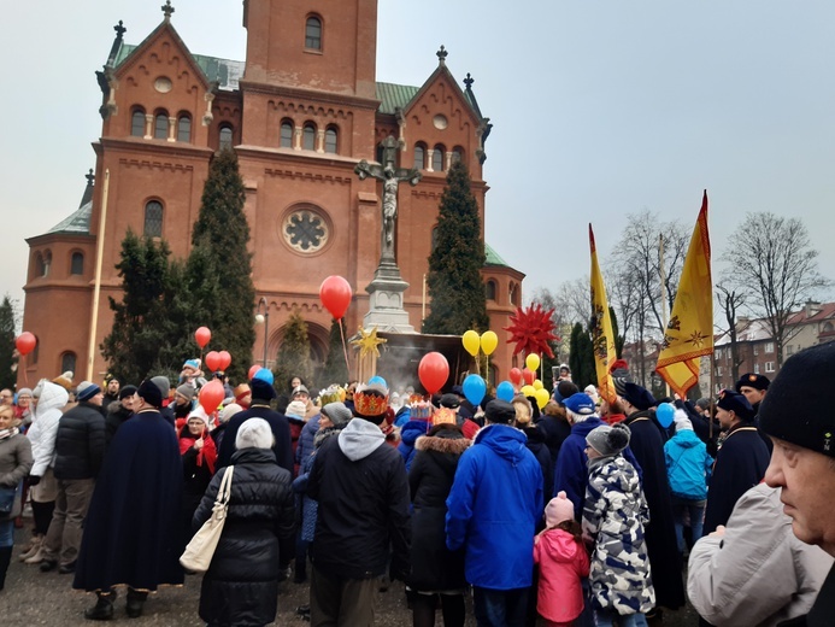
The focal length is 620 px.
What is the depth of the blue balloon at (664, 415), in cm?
794.1
